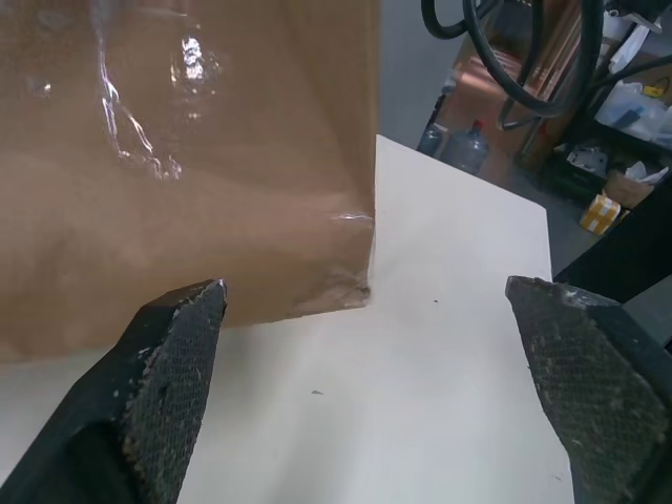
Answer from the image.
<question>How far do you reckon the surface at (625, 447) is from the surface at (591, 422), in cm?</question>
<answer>0.8 centimeters.</answer>
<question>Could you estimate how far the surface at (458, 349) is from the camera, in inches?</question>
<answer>12.2 inches.</answer>
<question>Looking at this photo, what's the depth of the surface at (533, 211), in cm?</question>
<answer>61.1 centimeters.</answer>
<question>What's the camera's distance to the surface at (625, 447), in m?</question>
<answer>0.064 meters.</answer>
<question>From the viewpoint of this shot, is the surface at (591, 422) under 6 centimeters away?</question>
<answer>No.</answer>
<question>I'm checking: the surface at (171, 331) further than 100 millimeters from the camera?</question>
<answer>No.</answer>
